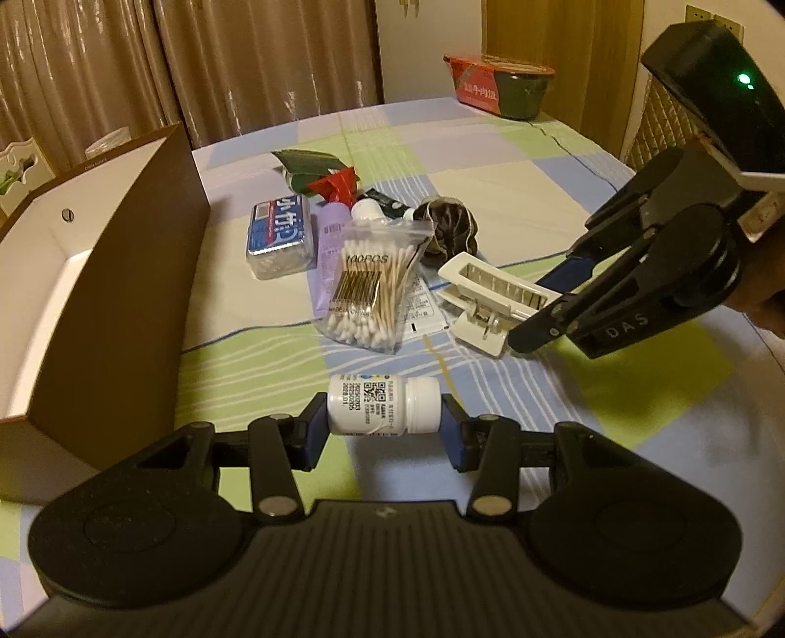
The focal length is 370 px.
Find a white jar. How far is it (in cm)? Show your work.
Position in the image: (363, 404)
Edge pixels: (327, 405), (440, 405)
Apparent size = 440 − 327 = 113 px
Actual size ≈ 4.5 cm
Distance from the camera = focal length × actual size ÷ apparent size = 370 × 4.5 ÷ 113 = 14.7 cm
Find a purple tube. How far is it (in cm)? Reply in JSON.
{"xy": [333, 216], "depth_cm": 30.7}
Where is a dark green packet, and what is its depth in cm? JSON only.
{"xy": [303, 167], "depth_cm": 37.3}
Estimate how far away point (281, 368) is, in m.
0.239
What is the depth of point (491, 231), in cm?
32.0
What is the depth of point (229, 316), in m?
0.275
